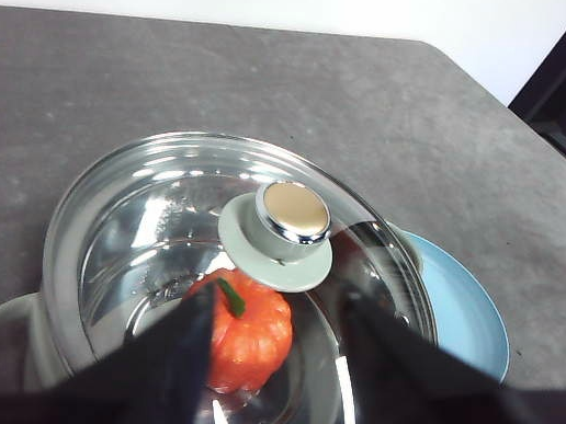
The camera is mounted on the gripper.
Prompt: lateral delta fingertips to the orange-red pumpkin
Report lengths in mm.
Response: left 19 mm

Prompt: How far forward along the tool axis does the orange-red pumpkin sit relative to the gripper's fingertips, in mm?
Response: around 148 mm

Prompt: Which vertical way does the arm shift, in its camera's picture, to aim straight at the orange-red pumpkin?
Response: down

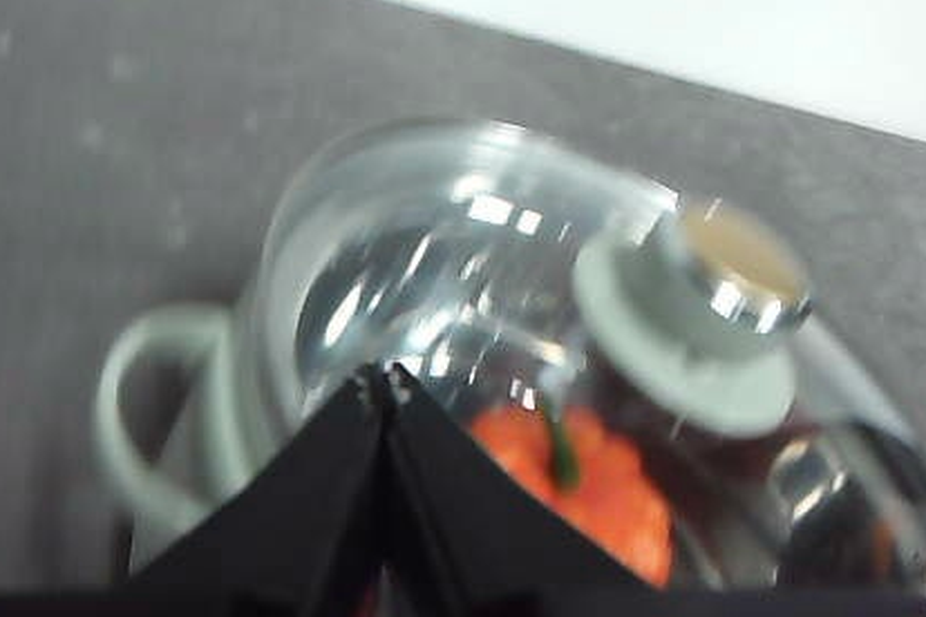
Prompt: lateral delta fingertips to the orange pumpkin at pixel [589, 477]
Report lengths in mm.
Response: right 67 mm

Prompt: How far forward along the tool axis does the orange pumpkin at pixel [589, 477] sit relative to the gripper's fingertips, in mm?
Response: around 161 mm

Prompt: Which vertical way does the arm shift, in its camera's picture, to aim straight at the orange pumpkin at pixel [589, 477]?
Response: down

